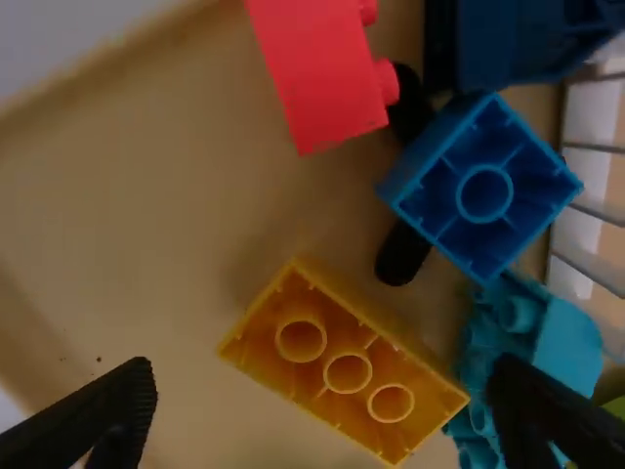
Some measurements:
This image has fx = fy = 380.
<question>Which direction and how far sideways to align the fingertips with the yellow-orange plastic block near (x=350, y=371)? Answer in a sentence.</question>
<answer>The side-to-side move that centers the gripper on the yellow-orange plastic block near (x=350, y=371) is 0.008 m to the right.</answer>
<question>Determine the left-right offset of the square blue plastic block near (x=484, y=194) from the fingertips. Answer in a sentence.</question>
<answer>The off-center distance of the square blue plastic block near (x=484, y=194) from the gripper centerline is 0.040 m to the right.</answer>
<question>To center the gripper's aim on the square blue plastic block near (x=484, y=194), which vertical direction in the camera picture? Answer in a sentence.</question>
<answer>Aiming the end effector at the square blue plastic block near (x=484, y=194) requires, in the camera image, a move up.</answer>
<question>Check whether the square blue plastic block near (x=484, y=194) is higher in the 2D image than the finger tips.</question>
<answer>Yes.</answer>
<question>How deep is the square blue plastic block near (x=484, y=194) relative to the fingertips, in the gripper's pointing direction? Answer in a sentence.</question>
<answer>Along the tool axis, the square blue plastic block near (x=484, y=194) sits beyond the tool tip by 0.020 m.</answer>
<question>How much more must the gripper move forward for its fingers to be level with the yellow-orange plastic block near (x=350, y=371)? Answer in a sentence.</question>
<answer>In the gripper's forward direction, the gap from the tips to the yellow-orange plastic block near (x=350, y=371) measures 0.014 m.</answer>
